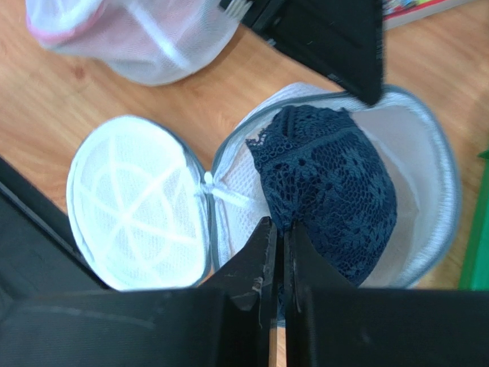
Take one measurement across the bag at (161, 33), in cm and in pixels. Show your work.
Actual size ≈ 16.0 cm
Endpoints: (32, 33), (233, 33)
Apparent size = 233 - 32 = 201 px
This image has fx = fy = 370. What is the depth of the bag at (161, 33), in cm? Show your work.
Distance from the camera = focal length * actual size / apparent size = 370 * 16.0 / 201 = 29.5 cm
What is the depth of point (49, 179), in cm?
36.2
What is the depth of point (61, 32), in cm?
27.6
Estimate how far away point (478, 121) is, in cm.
33.2
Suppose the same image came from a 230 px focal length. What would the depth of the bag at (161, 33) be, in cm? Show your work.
Distance from the camera = focal length * actual size / apparent size = 230 * 16.0 / 201 = 18.3 cm
